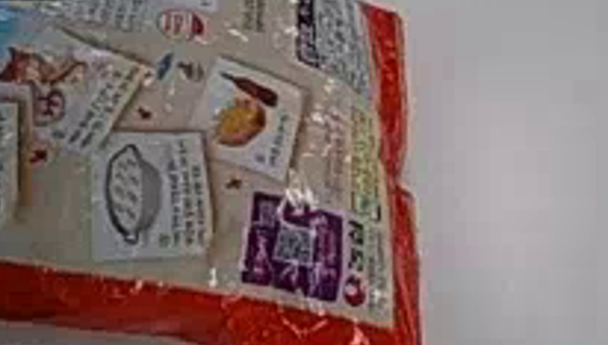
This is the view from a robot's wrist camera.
depth from camera for the spot at pixel x=529, y=266
Use mm. Return JSON.
=> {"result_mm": 270}
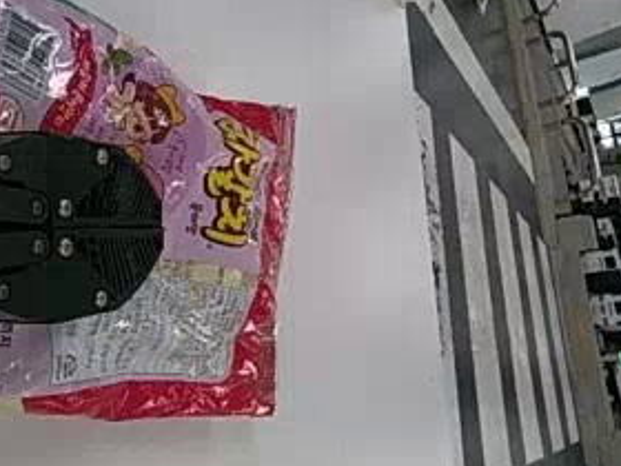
depth from camera for the spot at pixel x=504, y=107
Use mm. Return JSON.
=> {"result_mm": 5460}
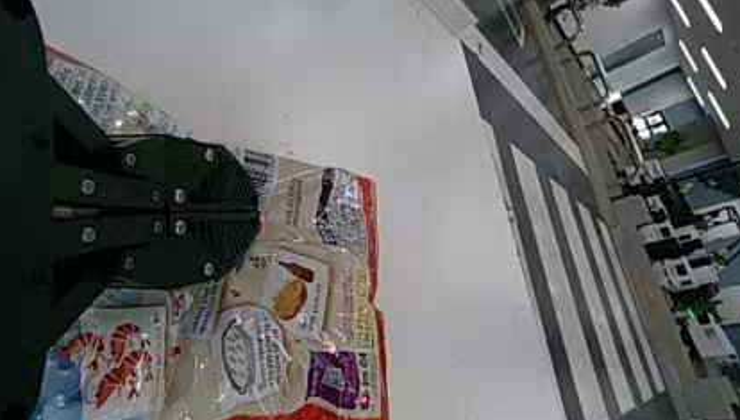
depth from camera for the spot at pixel x=403, y=229
Use mm. Return JSON.
=> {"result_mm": 358}
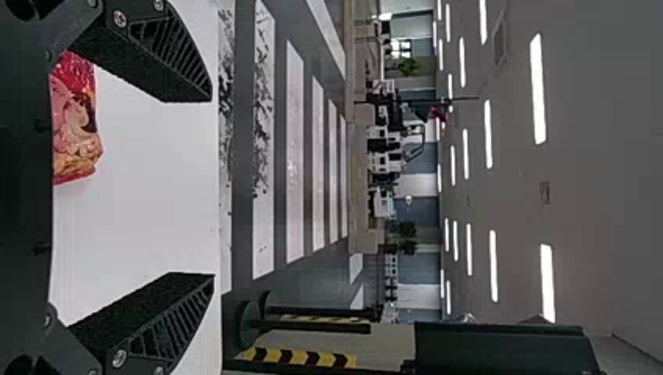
depth from camera for the spot at pixel x=336, y=128
Use mm. Return JSON.
=> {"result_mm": 5788}
